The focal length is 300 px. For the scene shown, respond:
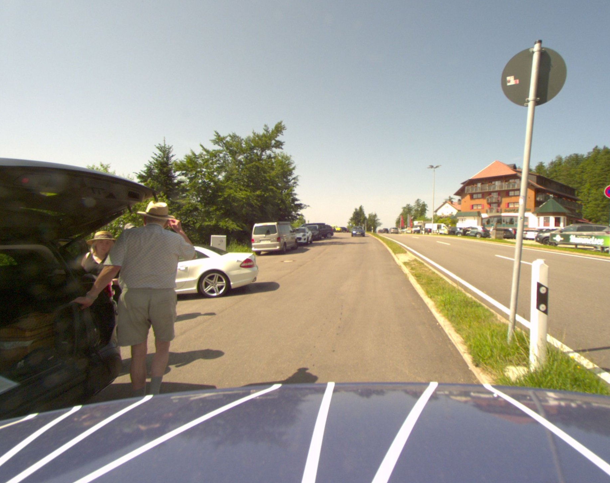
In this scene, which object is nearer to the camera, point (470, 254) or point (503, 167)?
point (470, 254)

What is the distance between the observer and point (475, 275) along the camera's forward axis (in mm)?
9266

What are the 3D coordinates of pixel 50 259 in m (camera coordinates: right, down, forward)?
(-2.03, 0.14, 2.66)

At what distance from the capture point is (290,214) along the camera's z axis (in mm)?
31197

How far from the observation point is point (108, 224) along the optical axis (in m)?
2.41

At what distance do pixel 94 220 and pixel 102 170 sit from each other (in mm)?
19265

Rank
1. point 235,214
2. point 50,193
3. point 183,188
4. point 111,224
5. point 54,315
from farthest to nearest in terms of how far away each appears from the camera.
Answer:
point 235,214 > point 183,188 > point 50,193 > point 54,315 > point 111,224

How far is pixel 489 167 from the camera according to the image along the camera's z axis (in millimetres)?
74665

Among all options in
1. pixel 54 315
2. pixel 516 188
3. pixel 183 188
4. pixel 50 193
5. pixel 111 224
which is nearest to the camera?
pixel 111 224

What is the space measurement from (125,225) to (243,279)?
520cm

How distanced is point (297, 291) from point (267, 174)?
16.5 metres

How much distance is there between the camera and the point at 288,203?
3091 cm

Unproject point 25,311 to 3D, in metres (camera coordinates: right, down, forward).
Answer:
(-2.17, 0.54, 2.62)

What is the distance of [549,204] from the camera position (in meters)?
63.7

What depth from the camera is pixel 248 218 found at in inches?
905

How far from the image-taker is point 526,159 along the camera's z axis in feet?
9.06

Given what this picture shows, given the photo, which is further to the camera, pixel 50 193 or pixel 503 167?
pixel 503 167

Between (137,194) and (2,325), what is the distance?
1841 centimetres

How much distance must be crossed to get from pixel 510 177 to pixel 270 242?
76424 mm

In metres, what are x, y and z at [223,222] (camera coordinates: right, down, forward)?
(-5.58, -1.35, 21.75)

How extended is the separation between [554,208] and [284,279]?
76616mm

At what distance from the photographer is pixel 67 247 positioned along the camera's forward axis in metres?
2.53

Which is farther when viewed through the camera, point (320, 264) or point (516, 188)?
point (516, 188)
